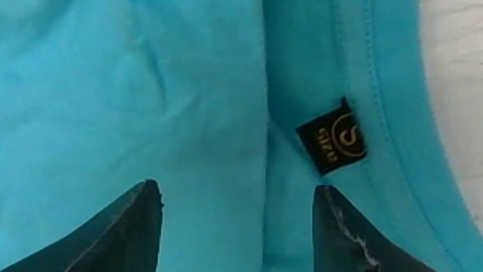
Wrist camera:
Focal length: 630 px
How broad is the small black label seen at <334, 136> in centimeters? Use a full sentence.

Width-wise, the small black label seen at <334, 136> comes in at 1.6 centimeters.

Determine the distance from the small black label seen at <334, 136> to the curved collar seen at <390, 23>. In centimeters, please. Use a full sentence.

The straight-line distance between the small black label seen at <334, 136> and the curved collar seen at <390, 23> is 3.5 centimeters.

